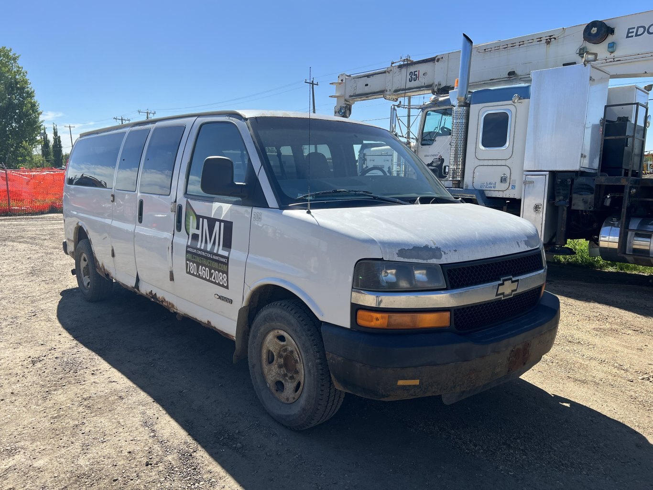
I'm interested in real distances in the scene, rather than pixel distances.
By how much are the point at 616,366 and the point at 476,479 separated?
97.5 inches

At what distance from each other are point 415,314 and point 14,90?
62.4 metres

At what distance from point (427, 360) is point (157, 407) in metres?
2.09

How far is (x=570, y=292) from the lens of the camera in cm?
714

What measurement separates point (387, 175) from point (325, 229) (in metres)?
1.33

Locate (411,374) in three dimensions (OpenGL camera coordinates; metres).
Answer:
(0.46, -0.71, -2.62)

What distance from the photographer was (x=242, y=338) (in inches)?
139

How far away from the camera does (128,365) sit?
427 cm

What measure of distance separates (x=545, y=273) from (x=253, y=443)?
2406 millimetres

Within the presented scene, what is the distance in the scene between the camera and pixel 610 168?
8234 mm

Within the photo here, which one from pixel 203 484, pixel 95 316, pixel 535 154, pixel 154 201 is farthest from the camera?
pixel 535 154

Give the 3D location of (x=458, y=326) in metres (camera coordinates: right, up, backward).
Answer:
(0.79, -0.49, -2.85)

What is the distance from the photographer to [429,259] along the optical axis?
271 centimetres

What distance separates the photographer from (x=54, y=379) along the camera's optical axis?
3980mm

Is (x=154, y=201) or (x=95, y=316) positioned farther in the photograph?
(x=95, y=316)

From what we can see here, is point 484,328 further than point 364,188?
No

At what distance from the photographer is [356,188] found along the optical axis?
3.56m

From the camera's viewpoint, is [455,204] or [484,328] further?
[455,204]

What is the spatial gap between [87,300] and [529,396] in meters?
5.43

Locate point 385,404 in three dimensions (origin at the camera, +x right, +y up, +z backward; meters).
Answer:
(0.45, -1.21, -3.63)

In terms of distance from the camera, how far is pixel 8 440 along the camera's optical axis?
3090 millimetres

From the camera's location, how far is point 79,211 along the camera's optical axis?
6.36m

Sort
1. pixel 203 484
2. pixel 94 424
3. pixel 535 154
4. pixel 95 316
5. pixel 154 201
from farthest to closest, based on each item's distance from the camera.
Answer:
1. pixel 535 154
2. pixel 95 316
3. pixel 154 201
4. pixel 94 424
5. pixel 203 484
